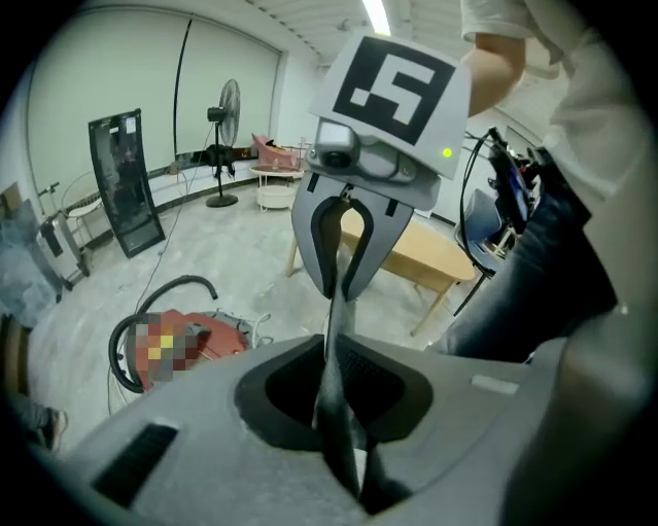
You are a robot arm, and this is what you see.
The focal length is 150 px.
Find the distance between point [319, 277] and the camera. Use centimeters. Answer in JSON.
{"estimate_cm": 14.2}
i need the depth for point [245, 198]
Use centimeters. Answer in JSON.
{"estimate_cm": 190.7}
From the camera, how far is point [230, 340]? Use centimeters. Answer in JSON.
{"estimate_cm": 25.2}
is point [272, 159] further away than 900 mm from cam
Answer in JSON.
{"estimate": true}
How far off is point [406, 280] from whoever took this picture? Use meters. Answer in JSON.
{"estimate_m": 1.200}
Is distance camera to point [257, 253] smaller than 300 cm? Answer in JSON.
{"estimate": true}
